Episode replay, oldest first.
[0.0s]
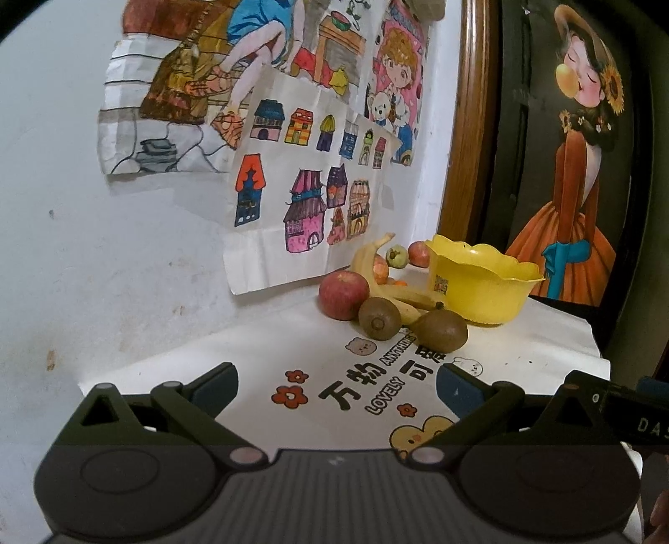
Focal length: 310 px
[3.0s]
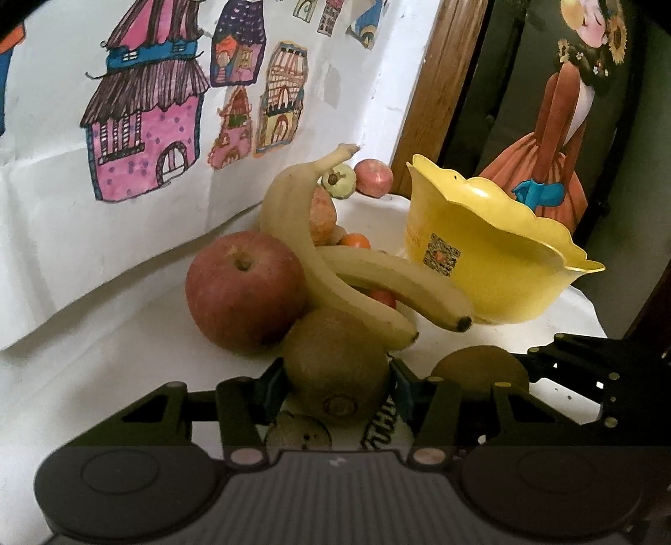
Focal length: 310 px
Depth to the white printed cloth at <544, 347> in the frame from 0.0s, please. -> 0.406 metres.
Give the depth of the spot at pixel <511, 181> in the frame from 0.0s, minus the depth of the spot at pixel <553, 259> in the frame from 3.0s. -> 0.653 metres.
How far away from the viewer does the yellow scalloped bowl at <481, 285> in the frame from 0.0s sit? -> 0.403 metres.
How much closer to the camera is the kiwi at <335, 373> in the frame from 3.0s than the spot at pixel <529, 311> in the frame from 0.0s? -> 0.428 metres.
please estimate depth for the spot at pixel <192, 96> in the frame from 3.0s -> 0.136 metres.
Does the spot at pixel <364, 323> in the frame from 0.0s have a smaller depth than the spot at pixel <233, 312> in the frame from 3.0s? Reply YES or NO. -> NO.
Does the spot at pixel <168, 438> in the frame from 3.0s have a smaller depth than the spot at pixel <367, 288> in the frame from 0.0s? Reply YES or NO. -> YES.
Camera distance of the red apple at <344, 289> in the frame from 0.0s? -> 0.398 metres.
